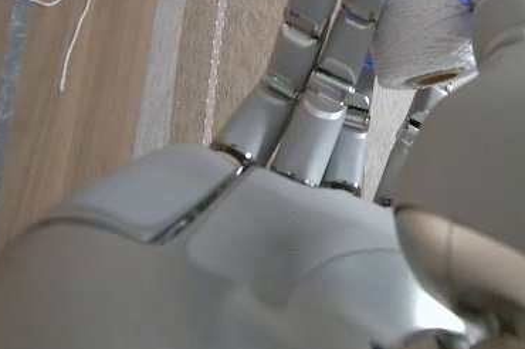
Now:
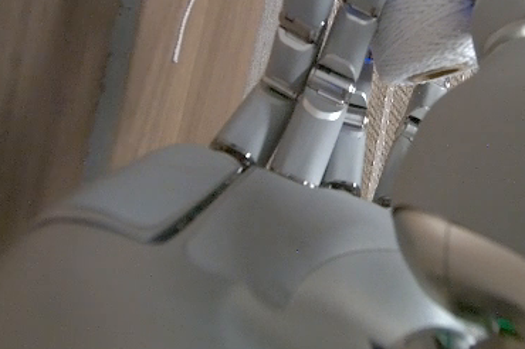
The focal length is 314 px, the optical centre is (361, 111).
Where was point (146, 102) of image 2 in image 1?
[35, 125]
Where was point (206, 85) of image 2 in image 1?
[94, 115]
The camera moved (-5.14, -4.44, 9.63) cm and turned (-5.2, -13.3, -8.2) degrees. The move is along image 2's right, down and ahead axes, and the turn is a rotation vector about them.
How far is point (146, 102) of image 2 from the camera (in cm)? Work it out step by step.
Match in image 1: (35, 125)
Lens distortion: small
With the camera's turn undone = (35, 125) rotated by (5.2, 13.3, 8.2) degrees = (160, 62)
Parallax in y = 62 - 102 = -40 px
Pixels from centre = 62 - 111 = -49 px
Depth = (focal length * move down - pixels from centre * move ahead) / parallax = (314 * (-4.44) - (-49) * 9.63) / (-40) = (-1394.16 - (-471.87)) / (-40) = -922.29 / (-40) = 23.1 cm
